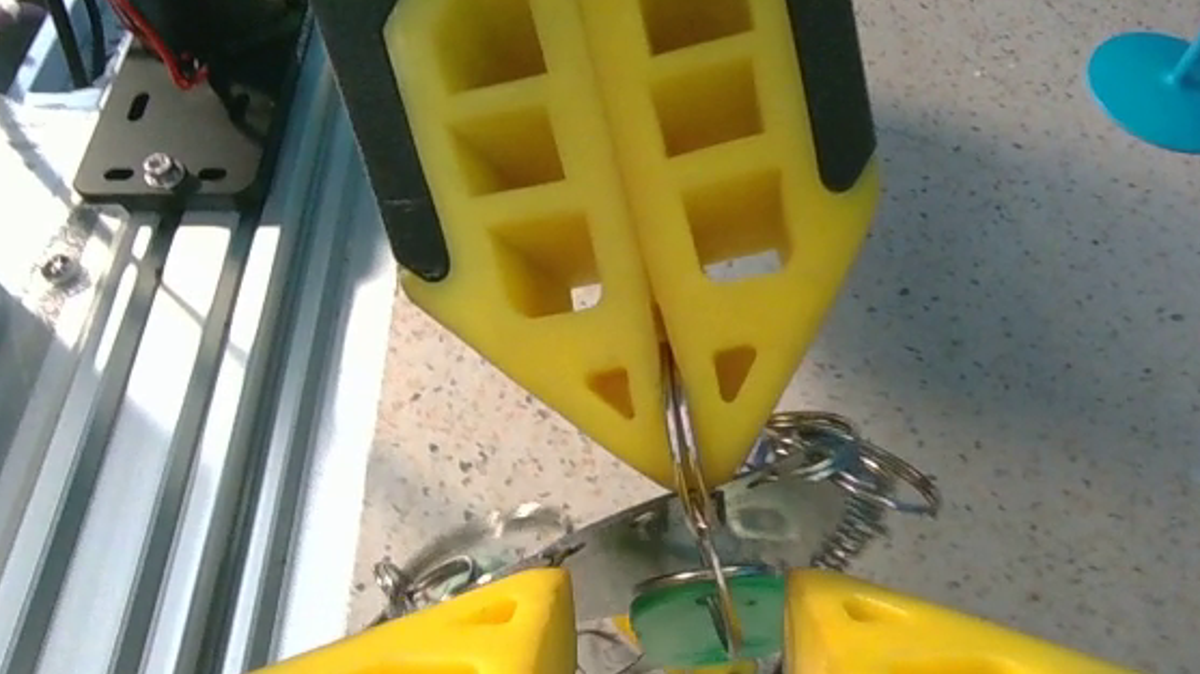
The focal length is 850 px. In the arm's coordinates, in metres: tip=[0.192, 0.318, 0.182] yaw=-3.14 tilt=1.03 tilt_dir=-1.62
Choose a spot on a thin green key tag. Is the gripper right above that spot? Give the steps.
Thin green key tag: pixel (675, 608)
Spot straight below the gripper: (670, 637)
Gap right in the picture ≈ 0.001 m
Gap up in the picture ≈ 0.003 m
Picture right, in the arm's axes = (cos(yaw), sin(yaw)) = (cos(-3.14), sin(-3.14)) = (-1.000, -0.002)
Picture up, in the arm's axes = (-sin(yaw), cos(yaw)) = (0.002, -1.000)
Move = gap right × picture right + gap up × picture up = 0.001 × (-1.000, -0.002) + 0.003 × (0.002, -1.000) = (-0.001, -0.003) m
Goal = tip + move = (0.192, 0.318) + (-0.001, -0.003) = (0.191, 0.315) m
Length of the move = √((-0.001)² + (-0.003)²) = 0.003 m
Lined up (within 0.02 m)? 0.003 < 0.02, so yes
